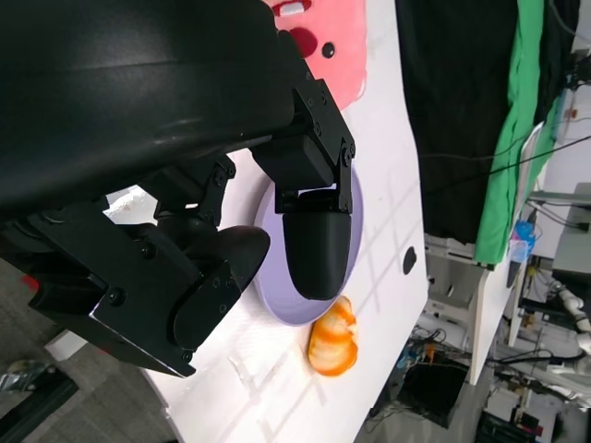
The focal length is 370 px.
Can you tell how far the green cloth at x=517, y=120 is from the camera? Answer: 84.0 centimetres.
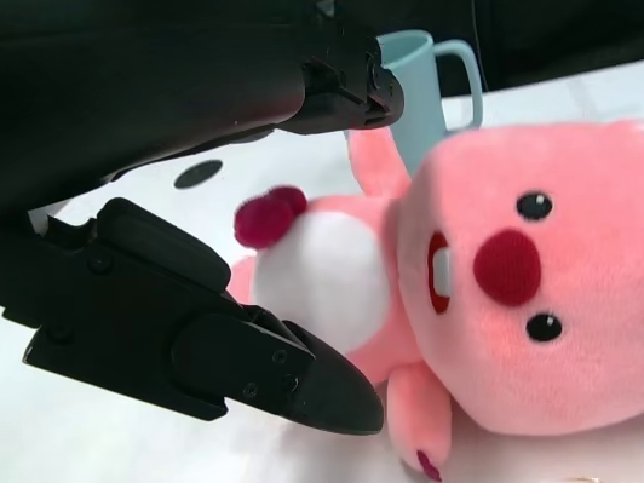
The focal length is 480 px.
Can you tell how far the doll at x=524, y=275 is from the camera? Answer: 14.0 centimetres.
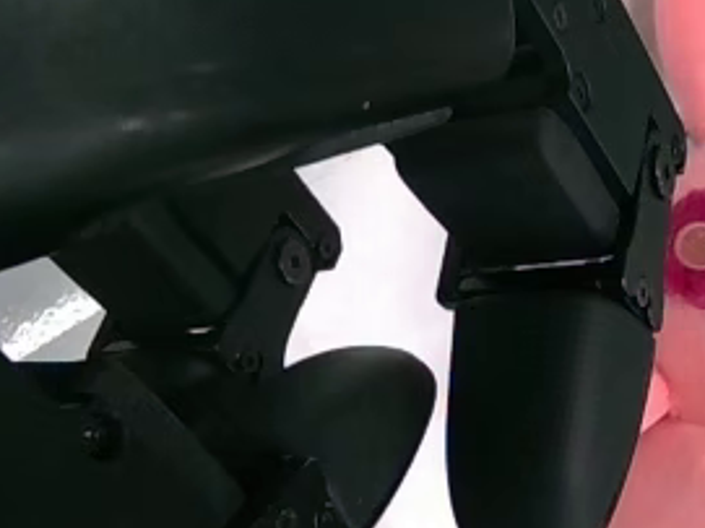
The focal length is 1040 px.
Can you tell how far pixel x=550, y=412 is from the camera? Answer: 12.2 centimetres.
